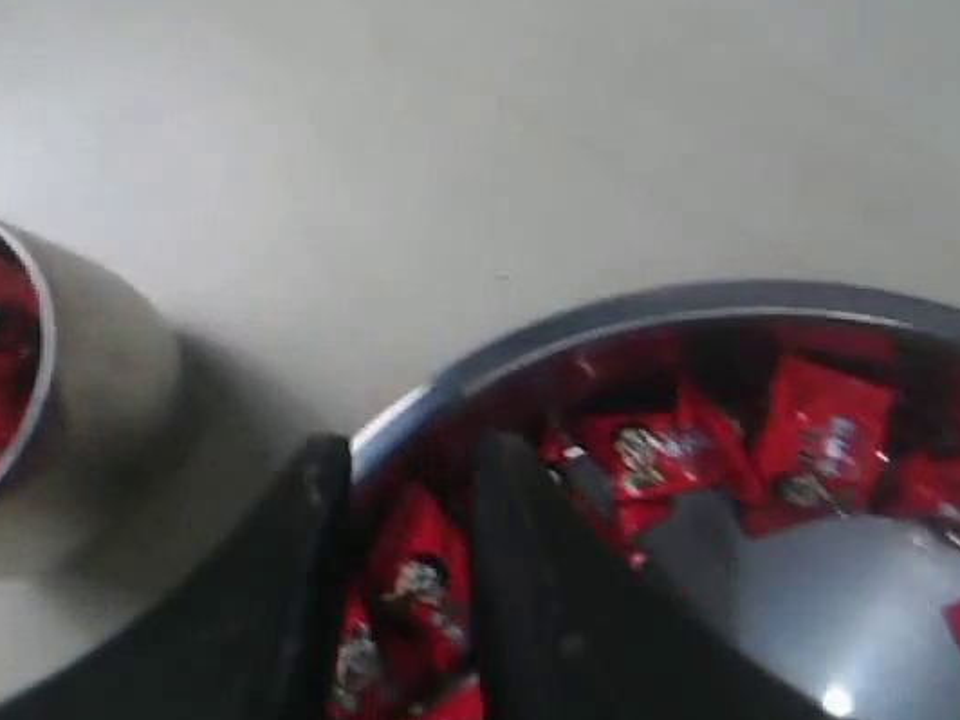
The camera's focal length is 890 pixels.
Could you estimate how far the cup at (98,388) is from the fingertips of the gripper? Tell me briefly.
Looks like 8.6 cm.
